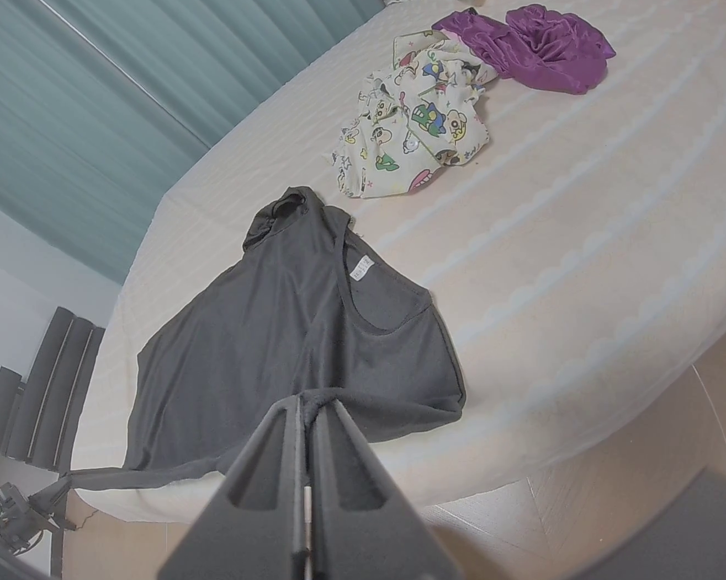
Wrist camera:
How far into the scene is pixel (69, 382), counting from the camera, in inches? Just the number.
53.4
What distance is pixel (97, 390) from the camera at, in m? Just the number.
0.601
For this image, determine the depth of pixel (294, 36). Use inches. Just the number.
44.7
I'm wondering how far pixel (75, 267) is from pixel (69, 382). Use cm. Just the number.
105.3
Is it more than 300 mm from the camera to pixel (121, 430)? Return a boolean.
True
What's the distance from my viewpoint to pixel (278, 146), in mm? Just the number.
697
